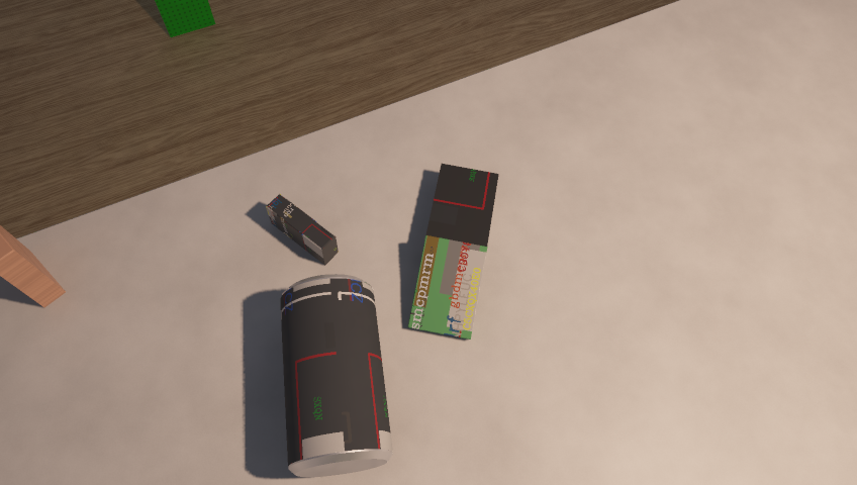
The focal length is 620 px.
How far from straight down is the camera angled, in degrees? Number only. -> 27
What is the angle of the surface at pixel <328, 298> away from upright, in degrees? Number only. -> 85
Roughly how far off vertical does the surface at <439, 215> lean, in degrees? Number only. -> 90
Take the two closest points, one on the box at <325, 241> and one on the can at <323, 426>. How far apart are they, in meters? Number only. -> 0.04
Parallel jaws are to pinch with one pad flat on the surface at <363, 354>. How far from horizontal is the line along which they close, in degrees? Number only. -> 50
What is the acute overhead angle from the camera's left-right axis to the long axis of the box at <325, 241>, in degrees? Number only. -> 38
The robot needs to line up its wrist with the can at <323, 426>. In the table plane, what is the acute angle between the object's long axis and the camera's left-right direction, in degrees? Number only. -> 81
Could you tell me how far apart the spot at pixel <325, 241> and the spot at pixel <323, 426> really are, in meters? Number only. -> 0.15
